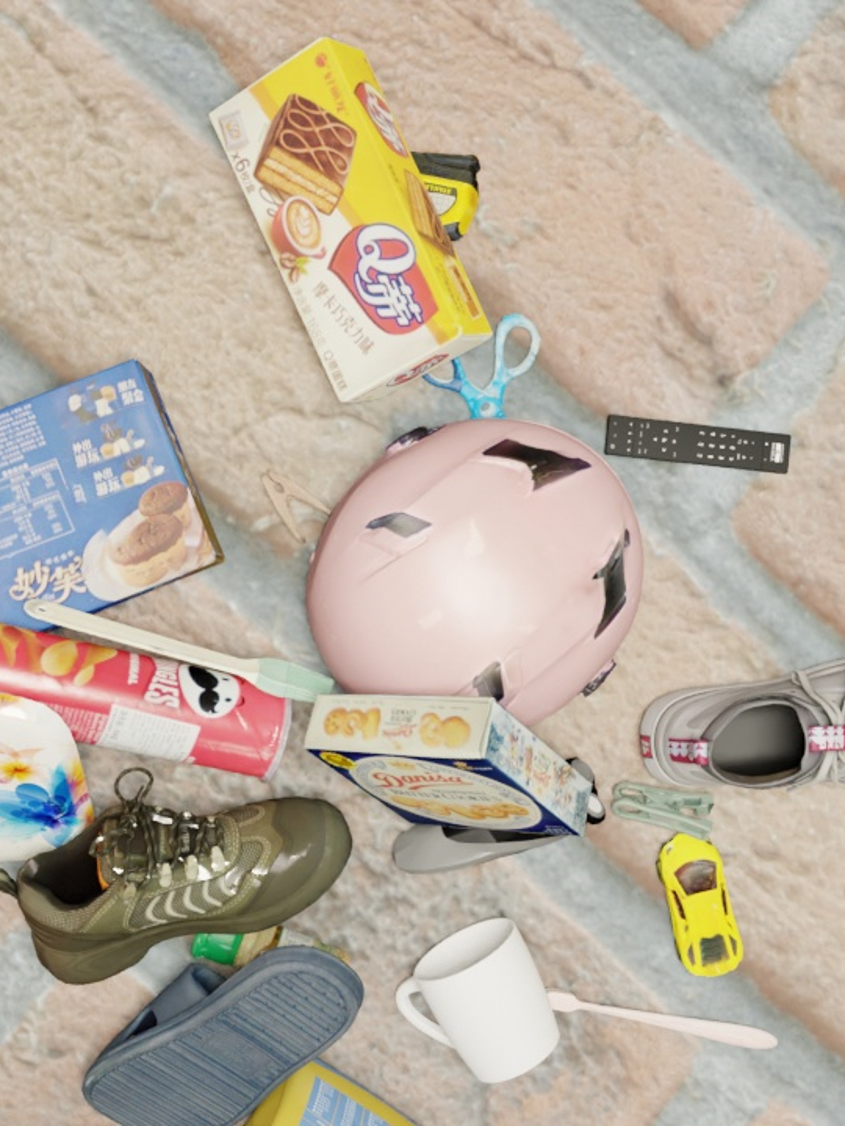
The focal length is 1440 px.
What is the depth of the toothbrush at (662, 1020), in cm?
106.6
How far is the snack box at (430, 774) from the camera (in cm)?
96.0
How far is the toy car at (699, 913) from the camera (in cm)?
106.2
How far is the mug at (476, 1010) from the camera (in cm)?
103.3
